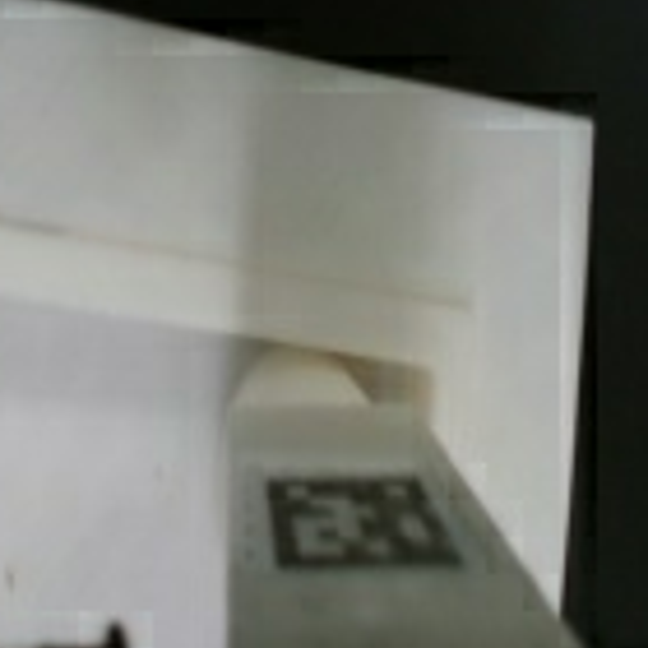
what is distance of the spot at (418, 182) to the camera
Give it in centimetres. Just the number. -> 12.6
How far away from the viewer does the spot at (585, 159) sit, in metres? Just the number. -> 0.133
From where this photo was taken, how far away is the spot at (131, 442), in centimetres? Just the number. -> 14.5
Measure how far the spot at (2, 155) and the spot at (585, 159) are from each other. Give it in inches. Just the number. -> 3.9
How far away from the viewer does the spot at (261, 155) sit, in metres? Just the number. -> 0.120
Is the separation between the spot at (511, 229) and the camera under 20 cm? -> Yes
